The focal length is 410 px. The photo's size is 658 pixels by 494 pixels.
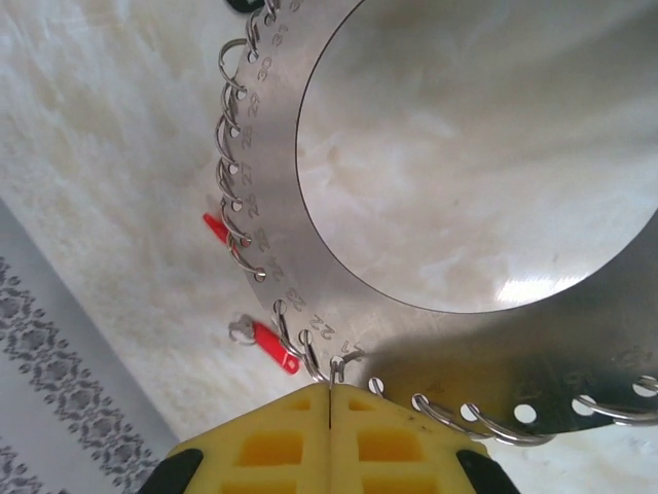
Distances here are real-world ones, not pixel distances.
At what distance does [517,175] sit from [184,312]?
31.6 centimetres

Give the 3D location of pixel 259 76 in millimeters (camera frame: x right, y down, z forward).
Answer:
(-29, -72, 166)

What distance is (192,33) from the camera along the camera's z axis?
0.18 m

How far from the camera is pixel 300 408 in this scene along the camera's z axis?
0.257 feet

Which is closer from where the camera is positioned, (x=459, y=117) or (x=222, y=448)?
(x=222, y=448)

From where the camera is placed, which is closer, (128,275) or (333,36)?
(333,36)

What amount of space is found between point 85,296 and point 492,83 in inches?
23.52

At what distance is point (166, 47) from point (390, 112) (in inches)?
5.02

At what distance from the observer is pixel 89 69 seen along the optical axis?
9.94 inches

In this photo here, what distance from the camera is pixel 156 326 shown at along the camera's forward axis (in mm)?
436

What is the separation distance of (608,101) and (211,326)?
0.32m

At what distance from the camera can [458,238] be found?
157 millimetres

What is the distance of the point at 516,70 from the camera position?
11.7 centimetres

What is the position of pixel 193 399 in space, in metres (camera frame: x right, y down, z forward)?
(-0.168, 0.184, 0.499)

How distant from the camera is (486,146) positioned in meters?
0.13

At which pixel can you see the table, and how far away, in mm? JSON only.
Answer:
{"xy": [113, 134], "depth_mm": 277}

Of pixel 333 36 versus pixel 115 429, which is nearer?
pixel 333 36

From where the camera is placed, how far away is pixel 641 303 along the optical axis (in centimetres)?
11.9

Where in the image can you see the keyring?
[269,206]
